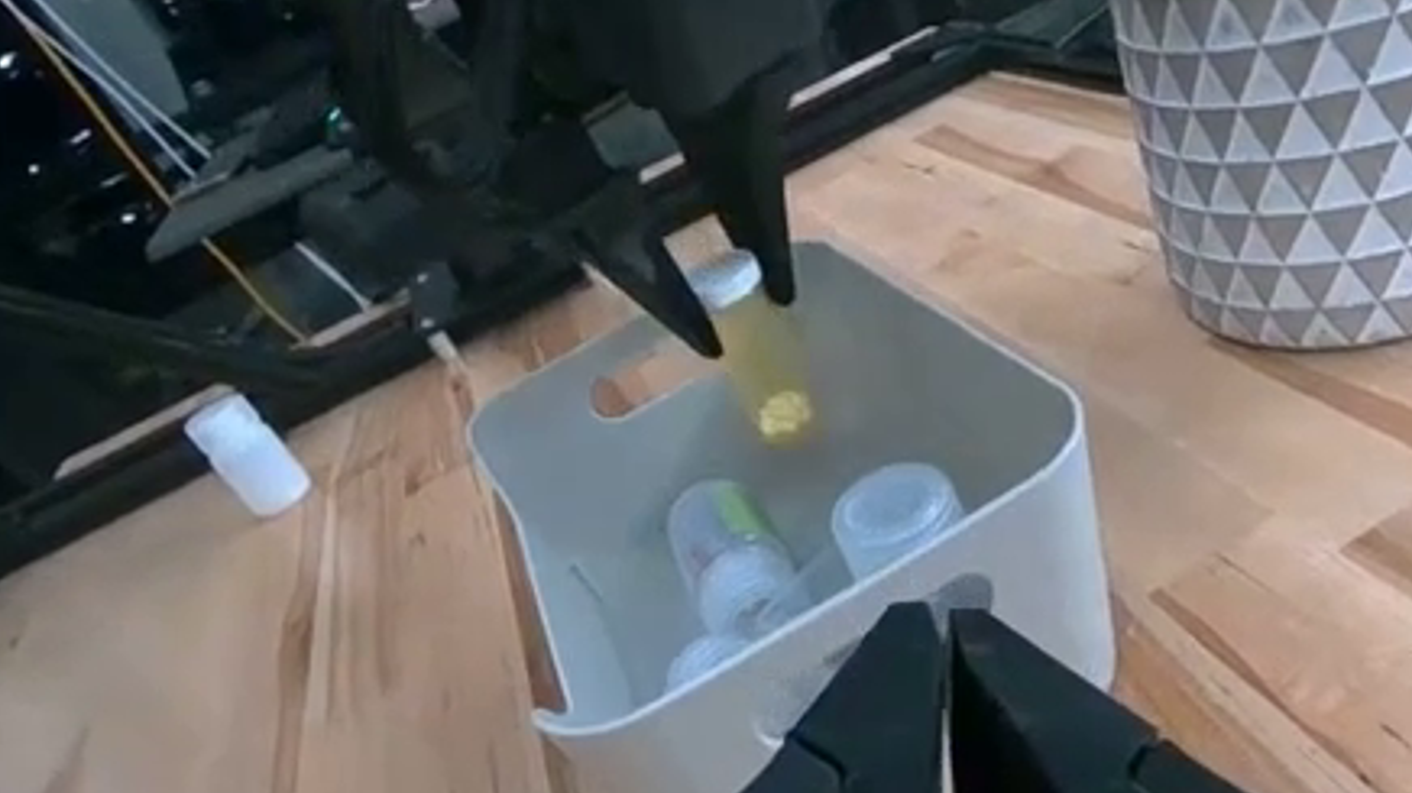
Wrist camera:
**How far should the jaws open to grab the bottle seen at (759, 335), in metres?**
~0.03 meters

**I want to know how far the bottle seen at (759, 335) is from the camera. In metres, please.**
~0.36 meters

